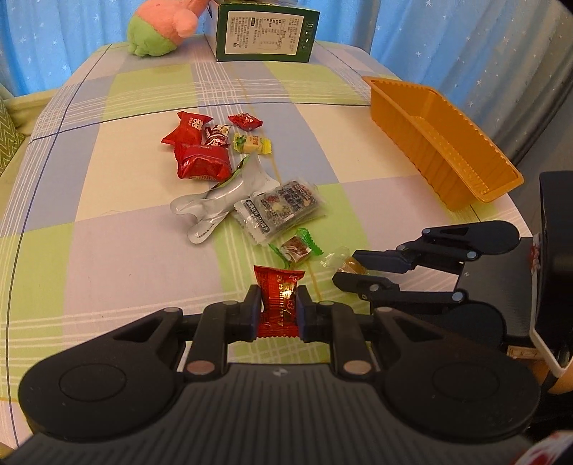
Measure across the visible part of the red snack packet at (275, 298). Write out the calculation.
Real size ≈ 3.9 cm
Edge pixels: (272, 337), (279, 268)
Size in the image = √((279 - 272)² + (337 - 268)²) = 69 px
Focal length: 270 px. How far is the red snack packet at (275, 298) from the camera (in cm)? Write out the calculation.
Distance from the camera = focal length × real size / size in the image = 270 × 3.9 / 69 = 15.3 cm
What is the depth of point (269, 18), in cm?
39.5
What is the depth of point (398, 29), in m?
0.674
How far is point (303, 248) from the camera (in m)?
0.225
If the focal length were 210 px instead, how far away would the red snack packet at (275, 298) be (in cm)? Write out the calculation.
Distance from the camera = focal length × real size / size in the image = 210 × 3.9 / 69 = 11.9 cm
